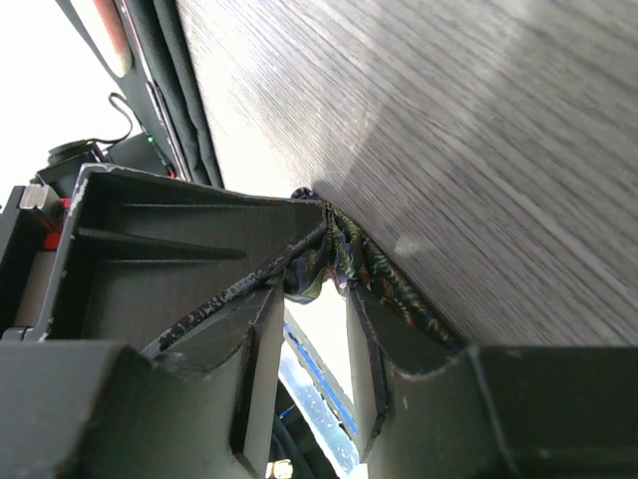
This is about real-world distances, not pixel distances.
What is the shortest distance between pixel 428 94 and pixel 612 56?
3.5 centimetres

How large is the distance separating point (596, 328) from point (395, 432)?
4.4 cm

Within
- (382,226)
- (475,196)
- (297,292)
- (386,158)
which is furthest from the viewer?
(297,292)

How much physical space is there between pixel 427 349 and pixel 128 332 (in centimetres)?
8.9

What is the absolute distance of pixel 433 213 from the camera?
9.9 centimetres

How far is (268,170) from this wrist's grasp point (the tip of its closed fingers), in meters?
0.074

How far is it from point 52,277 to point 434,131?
0.106 metres

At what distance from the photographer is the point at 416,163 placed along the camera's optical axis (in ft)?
0.312

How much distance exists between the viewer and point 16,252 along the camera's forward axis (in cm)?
11.2

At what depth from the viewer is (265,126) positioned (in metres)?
0.169

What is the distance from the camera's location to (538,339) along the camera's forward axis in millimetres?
89

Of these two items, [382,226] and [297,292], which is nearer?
[382,226]

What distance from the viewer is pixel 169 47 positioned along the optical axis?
0.679 ft

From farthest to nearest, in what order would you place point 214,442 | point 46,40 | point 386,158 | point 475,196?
point 46,40 > point 386,158 > point 475,196 > point 214,442

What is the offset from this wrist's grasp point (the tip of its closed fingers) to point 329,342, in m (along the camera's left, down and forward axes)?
(-0.009, 0.055, 0.125)

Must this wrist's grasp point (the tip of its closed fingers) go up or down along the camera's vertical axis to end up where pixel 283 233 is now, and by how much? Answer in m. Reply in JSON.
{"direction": "up", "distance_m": 0.020}

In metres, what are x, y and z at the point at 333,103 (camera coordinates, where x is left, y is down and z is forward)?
(-0.004, -0.039, 0.113)

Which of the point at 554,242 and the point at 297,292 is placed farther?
the point at 297,292

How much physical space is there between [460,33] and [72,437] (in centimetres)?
7.7

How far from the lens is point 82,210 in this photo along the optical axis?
118 millimetres

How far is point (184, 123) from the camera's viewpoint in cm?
25.8

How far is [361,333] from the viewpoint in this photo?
9.3cm

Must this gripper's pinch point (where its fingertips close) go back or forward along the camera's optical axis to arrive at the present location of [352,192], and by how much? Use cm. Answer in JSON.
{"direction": "back", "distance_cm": 1.8}

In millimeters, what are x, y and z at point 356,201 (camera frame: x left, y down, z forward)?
(-12, -13, 132)

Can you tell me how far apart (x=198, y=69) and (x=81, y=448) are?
0.708 ft

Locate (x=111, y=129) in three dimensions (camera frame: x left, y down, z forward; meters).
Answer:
(0.385, -0.202, 0.712)
